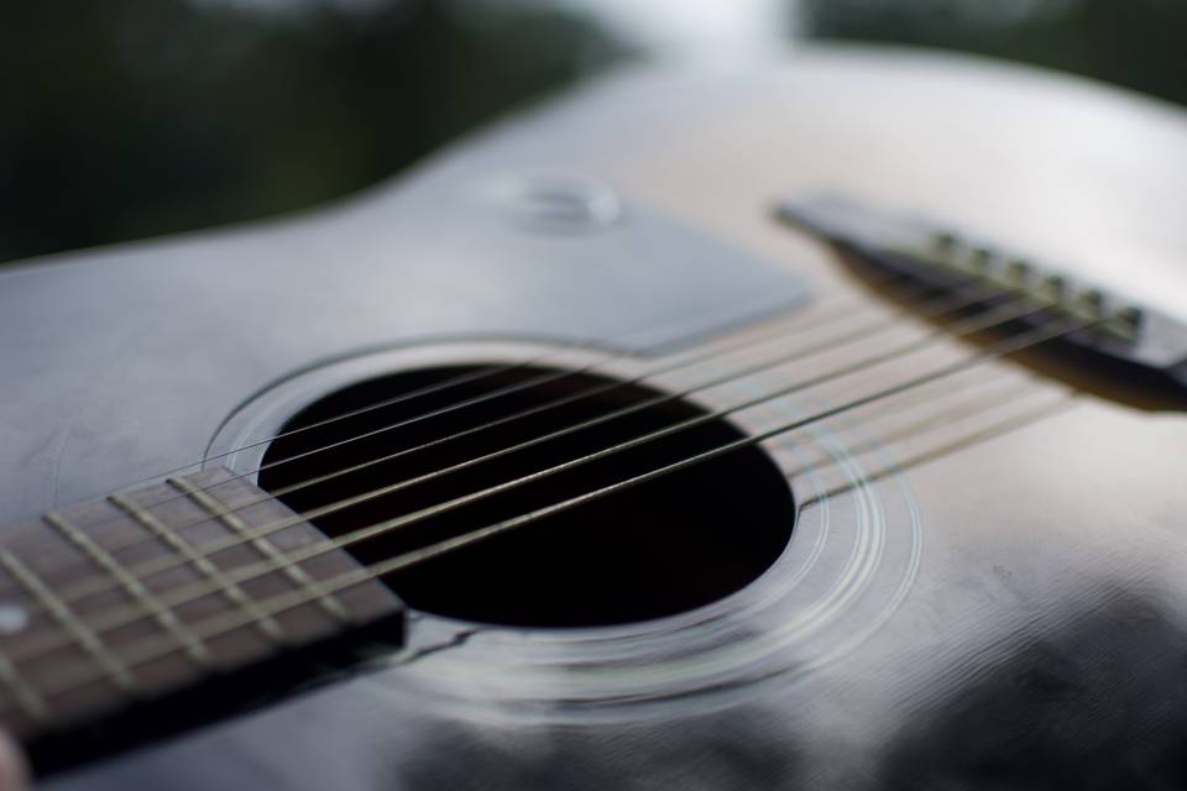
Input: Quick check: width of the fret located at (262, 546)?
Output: 0.2cm
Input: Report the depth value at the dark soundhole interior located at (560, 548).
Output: 37.9cm
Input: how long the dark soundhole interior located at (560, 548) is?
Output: 11.6cm
